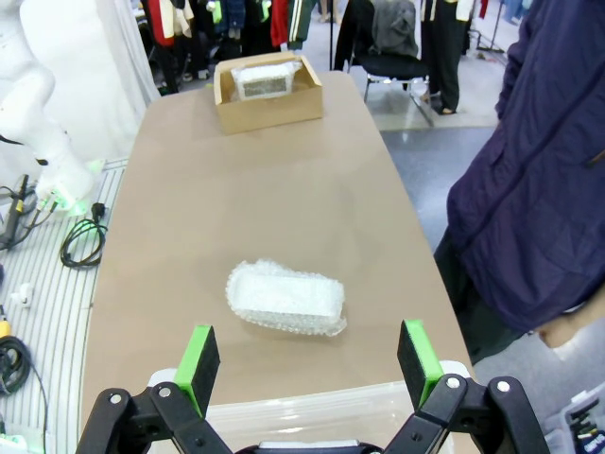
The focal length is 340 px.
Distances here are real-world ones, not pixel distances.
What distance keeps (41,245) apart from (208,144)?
0.580m

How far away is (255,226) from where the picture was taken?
1.987 ft

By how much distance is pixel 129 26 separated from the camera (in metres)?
1.599

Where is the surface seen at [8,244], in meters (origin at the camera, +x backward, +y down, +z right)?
(-0.754, 0.033, -0.881)

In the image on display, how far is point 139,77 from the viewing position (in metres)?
1.843

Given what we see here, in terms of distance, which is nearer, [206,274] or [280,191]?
[206,274]

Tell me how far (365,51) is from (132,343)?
232.7cm

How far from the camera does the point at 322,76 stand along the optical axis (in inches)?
36.69

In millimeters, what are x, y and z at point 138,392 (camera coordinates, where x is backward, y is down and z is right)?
(-431, 234, -243)

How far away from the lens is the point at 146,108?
1.981 meters

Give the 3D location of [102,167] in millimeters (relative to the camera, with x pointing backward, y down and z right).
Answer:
(-941, -206, -629)

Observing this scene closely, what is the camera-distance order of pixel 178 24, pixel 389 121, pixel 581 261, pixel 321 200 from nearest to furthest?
1. pixel 581 261
2. pixel 321 200
3. pixel 178 24
4. pixel 389 121

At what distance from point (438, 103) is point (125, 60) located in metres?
2.183

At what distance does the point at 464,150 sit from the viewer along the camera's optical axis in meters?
2.079

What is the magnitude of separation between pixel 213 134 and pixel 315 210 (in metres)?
0.344

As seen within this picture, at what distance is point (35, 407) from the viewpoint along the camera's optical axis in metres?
0.511

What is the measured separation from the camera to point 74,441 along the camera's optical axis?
0.481 m

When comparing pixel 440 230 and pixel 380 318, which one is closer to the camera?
pixel 380 318

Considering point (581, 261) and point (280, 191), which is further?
point (280, 191)

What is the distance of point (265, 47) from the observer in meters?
1.773

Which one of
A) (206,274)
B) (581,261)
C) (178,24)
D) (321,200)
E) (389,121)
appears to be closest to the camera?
(581,261)

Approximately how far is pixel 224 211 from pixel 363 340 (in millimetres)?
344
